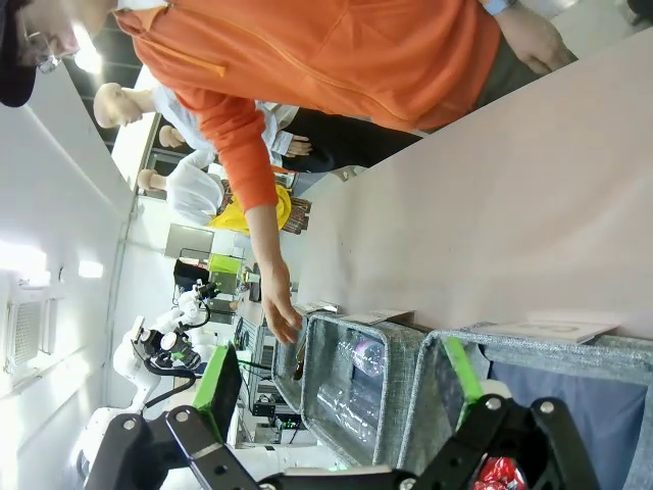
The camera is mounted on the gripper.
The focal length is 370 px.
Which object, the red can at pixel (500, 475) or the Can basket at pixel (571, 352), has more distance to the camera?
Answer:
the red can
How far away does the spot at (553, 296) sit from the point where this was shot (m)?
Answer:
0.332 m
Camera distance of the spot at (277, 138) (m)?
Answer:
1.172 m
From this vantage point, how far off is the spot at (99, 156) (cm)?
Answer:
328.1 cm
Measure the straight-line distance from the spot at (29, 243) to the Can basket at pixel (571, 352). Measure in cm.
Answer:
302.9 cm
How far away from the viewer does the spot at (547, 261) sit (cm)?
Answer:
34.8 cm
